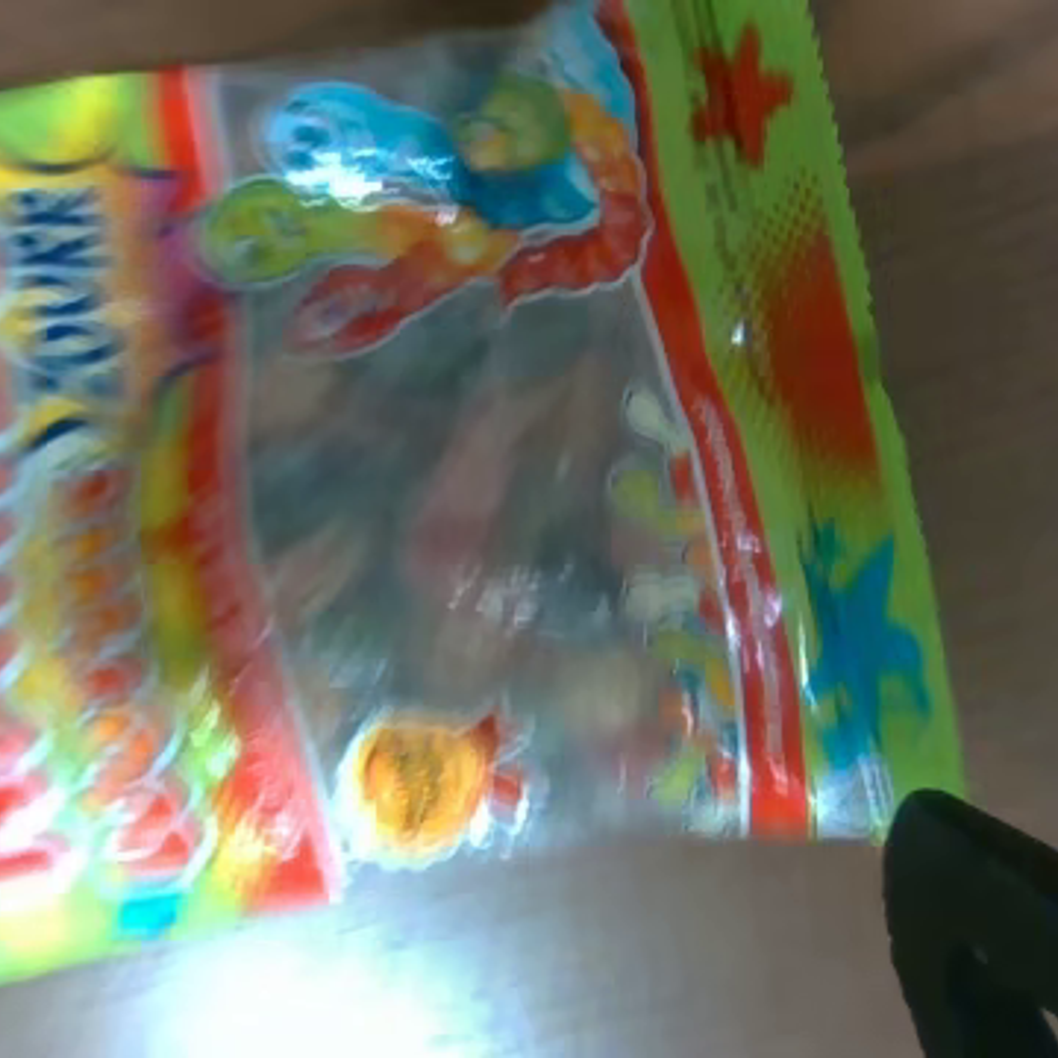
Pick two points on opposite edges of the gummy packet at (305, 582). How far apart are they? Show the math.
Physical size ≈ 12.7 cm
Opposite edges: (239, 67), (343, 877)
Apparent size = √((343 − 239)² + (877 − 67)²) = 817 px
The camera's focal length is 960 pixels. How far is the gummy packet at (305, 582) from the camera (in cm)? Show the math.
Depth = focal length × physical size / apparent size = 960 × 12.7 / 817 = 14.9 cm
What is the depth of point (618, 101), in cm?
13.9
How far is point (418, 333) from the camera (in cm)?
14.0
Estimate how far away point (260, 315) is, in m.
0.14
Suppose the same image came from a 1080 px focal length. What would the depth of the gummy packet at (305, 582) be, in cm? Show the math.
Depth = focal length × physical size / apparent size = 1080 × 12.7 / 817 = 16.8 cm
